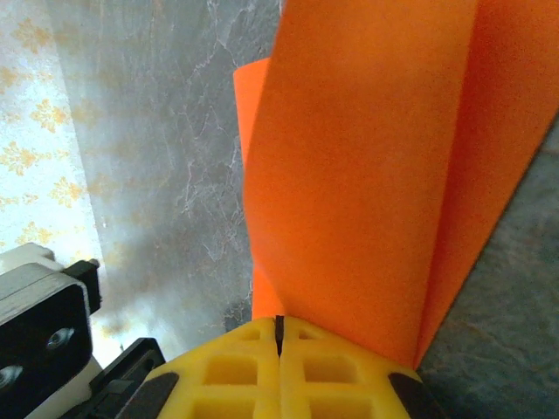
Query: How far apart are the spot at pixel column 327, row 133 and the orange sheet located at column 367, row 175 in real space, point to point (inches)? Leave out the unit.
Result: 0.5
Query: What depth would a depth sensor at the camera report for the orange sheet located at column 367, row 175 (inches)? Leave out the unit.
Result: 2.5
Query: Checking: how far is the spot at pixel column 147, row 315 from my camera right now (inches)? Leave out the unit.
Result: 12.5
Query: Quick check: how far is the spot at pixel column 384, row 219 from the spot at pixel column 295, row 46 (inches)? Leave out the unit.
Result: 1.6
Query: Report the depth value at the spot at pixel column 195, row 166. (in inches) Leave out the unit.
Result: 5.5
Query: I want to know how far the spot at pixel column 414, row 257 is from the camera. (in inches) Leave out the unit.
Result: 2.3
